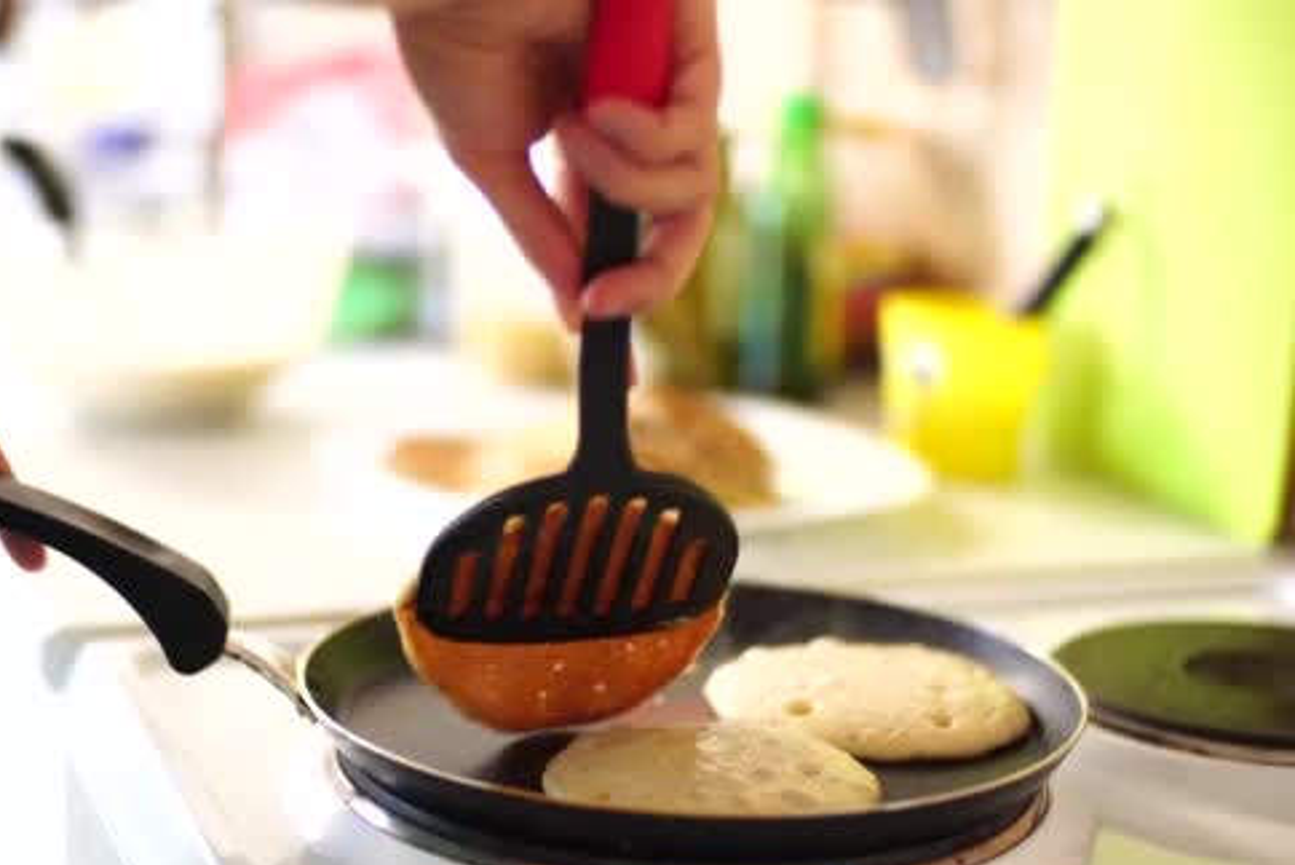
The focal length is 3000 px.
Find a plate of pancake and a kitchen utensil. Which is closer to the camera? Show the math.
Plate of pancake: at (670, 440), depth ≈ 132.1 cm
Kitchen utensil: at (490, 761), depth ≈ 103.7 cm
Compare the depths: 103.7 < 132.1
Answer: kitchen utensil
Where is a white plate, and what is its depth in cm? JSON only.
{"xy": [779, 429], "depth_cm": 144.7}
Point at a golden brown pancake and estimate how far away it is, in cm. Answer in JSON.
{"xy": [552, 670], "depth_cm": 102.8}
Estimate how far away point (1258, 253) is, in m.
1.301
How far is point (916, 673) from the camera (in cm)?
107.8
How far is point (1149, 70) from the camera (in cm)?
137.7
